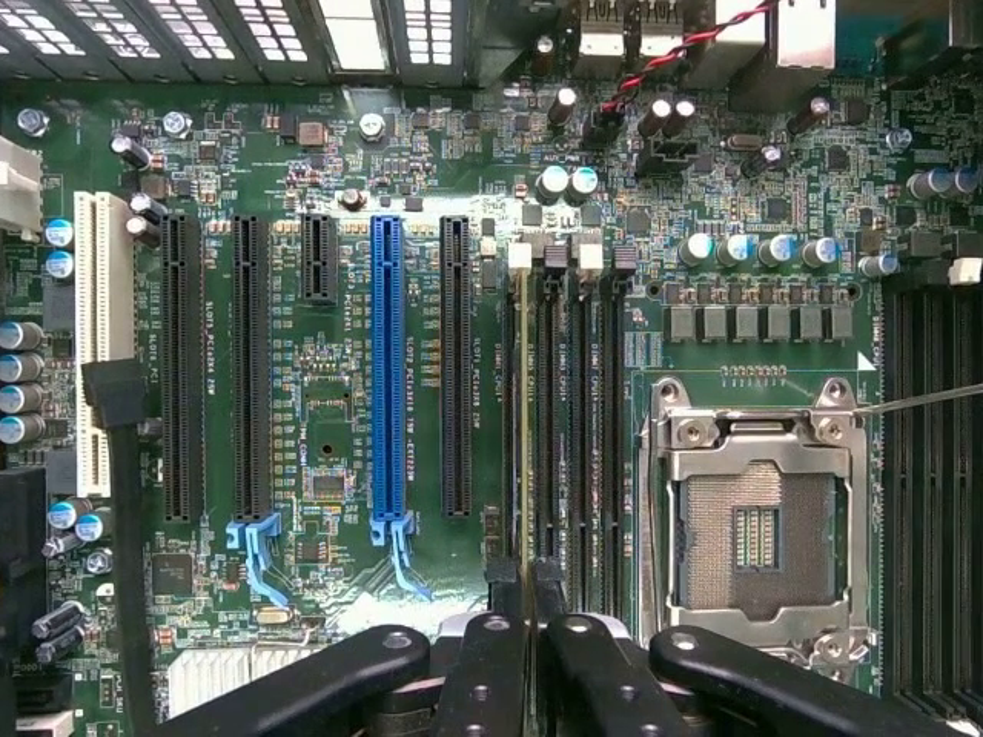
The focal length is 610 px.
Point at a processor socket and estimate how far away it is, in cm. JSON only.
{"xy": [759, 490], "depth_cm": 19.1}
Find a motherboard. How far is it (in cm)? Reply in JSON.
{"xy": [446, 337], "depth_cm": 18.4}
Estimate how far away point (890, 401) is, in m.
0.195
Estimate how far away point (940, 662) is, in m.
0.195
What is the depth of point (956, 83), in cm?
19.9
